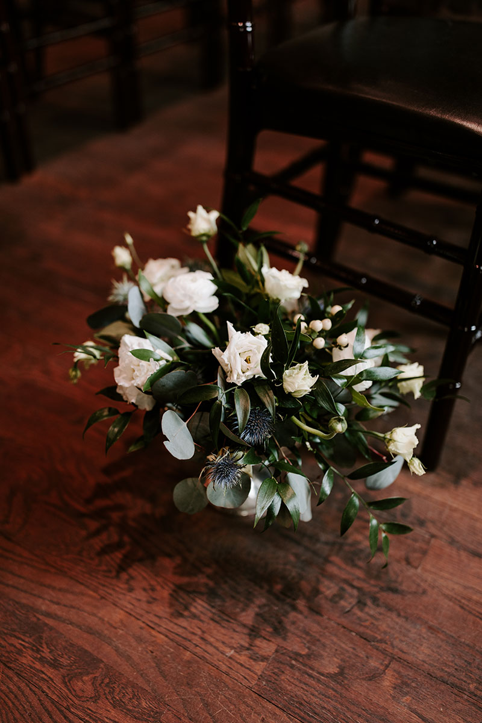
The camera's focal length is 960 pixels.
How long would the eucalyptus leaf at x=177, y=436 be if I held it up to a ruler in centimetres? Probably 5.5 centimeters.
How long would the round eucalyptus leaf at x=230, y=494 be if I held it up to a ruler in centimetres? Probably 4.6 centimeters.
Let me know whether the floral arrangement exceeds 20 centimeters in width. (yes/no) yes
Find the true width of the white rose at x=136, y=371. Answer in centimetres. Around 7.8 centimeters across.
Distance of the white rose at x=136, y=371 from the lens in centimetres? 102.2 centimeters or so.
